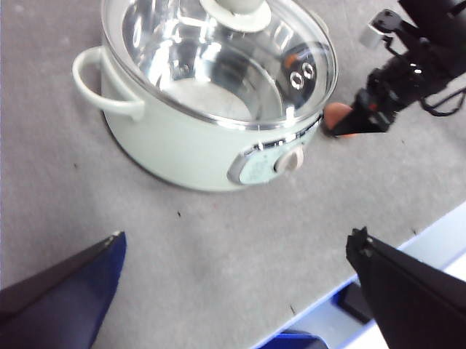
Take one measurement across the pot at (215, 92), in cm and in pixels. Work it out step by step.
Real size ≈ 23.0 cm
Opposite edges: (83, 95), (330, 95)
Size in the image = 330 − 83 = 247 px
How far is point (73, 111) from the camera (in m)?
0.399
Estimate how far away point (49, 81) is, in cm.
41.1
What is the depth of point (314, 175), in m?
0.457
